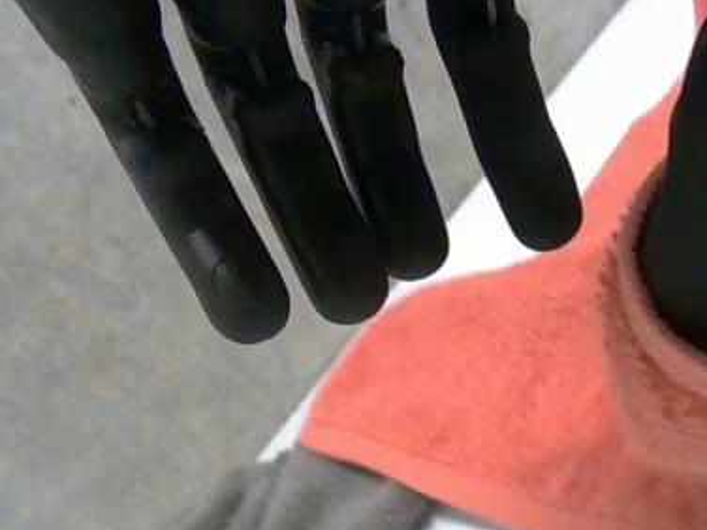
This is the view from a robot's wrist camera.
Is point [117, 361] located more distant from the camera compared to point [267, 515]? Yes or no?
Yes

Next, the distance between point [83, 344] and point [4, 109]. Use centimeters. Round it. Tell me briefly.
The straight-line distance between point [83, 344] and point [4, 109] is 20 cm.

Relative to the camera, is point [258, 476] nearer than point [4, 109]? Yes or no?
Yes

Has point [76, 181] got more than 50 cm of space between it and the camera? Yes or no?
Yes

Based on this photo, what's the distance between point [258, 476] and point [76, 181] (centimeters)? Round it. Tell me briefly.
The real-world distance between point [258, 476] and point [76, 181] is approximately 38 cm.

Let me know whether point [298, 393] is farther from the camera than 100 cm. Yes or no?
No

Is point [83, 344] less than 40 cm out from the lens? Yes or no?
No

